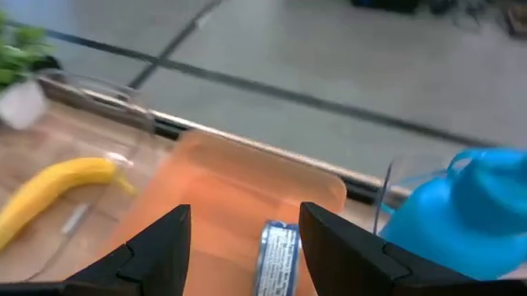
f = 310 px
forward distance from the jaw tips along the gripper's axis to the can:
10.0 centimetres
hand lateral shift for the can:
3.1 centimetres to the right
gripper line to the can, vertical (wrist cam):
11.1 centimetres down
